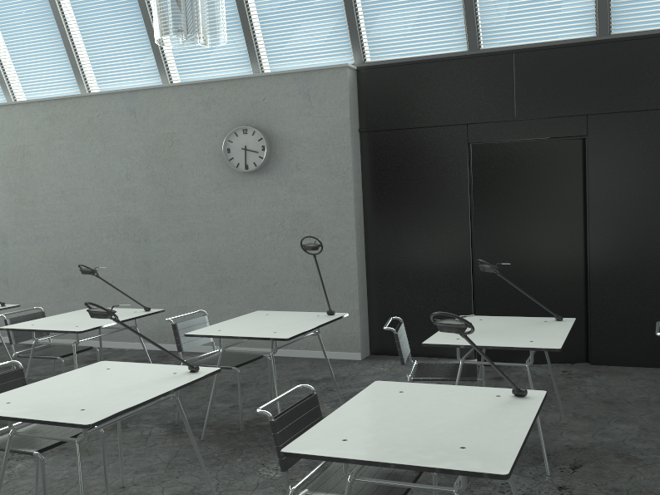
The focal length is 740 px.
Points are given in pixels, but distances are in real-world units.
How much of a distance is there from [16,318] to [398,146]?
3310 mm

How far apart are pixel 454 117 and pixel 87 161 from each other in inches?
144

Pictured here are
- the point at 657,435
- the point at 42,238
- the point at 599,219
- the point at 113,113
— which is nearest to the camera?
the point at 657,435

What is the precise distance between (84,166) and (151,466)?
13.6ft

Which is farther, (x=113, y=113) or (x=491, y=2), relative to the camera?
(x=113, y=113)

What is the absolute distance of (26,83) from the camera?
308 inches

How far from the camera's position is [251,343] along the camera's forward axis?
6.83 meters

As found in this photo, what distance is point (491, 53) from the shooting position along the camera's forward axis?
596 centimetres

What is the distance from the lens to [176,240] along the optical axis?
7037mm

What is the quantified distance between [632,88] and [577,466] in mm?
3113

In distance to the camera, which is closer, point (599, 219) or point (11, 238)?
point (599, 219)

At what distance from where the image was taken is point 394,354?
653 cm

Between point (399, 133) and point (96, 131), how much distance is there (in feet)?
10.0

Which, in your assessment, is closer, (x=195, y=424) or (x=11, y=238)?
(x=195, y=424)

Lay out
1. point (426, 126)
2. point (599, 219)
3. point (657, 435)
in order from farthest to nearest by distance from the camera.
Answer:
point (426, 126)
point (599, 219)
point (657, 435)

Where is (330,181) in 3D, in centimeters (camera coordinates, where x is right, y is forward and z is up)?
(1, 636, 57)

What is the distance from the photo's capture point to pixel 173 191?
6.99 metres

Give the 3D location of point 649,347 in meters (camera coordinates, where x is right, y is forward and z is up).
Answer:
(2.49, 5.69, -0.78)

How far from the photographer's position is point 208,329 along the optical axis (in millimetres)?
4533

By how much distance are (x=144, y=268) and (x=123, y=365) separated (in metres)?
3.73

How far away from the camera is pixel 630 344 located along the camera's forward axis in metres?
5.74

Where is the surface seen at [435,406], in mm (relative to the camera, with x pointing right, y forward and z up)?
(386, 2679, -580)

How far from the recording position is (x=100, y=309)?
3.00m
